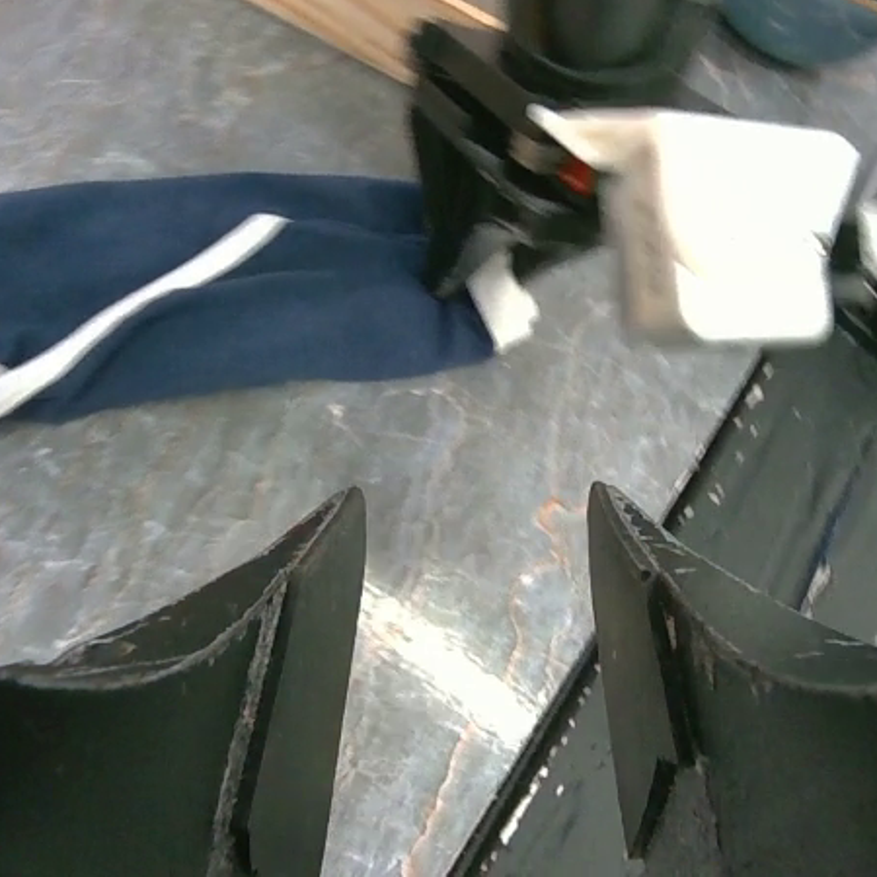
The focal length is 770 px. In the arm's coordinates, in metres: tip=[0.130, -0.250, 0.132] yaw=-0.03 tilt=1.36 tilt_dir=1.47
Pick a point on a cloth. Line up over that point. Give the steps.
Cloth: pixel (59, 303)
Going straight down, the gripper lands at: (367, 628)
Offset right in the picture: about -0.112 m
Offset up in the picture: about 0.096 m
Picture right, in the arm's axes = (cos(yaw), sin(yaw)) = (cos(-0.03), sin(-0.03)) = (1.000, -0.030)
Picture up, in the arm's axes = (-sin(yaw), cos(yaw)) = (0.030, 1.000)
Move = offset right * picture right + offset up * picture up = -0.112 * (1.000, -0.030) + 0.096 * (0.030, 1.000) = (-0.109, 0.099) m
Target = tip + move = (0.130, -0.250) + (-0.109, 0.099) = (0.021, -0.151) m
Distance to move = sqrt((-0.109)^2 + 0.099^2) = 0.147 m
Lined up before the move (within 0.02 m)? 0.147 >= 0.02, so no
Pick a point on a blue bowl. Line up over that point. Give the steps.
Blue bowl: pixel (813, 4)
Going straight down, the gripper lands at: (367, 628)
Offset right in the picture: about 0.206 m
Offset up in the picture: about 0.324 m
Picture right, in the arm's axes = (cos(yaw), sin(yaw)) = (cos(-0.03), sin(-0.03)) = (1.000, -0.030)
Picture up, in the arm's axes = (-sin(yaw), cos(yaw)) = (0.030, 1.000)
Move = offset right * picture right + offset up * picture up = 0.206 * (1.000, -0.030) + 0.324 * (0.030, 1.000) = (0.216, 0.318) m
Target = tip + move = (0.130, -0.250) + (0.216, 0.318) = (0.346, 0.068) m
Distance to move = sqrt(0.216^2 + 0.318^2) = 0.384 m
Lined up before the move (within 0.02 m)? 0.384 >= 0.02, so no
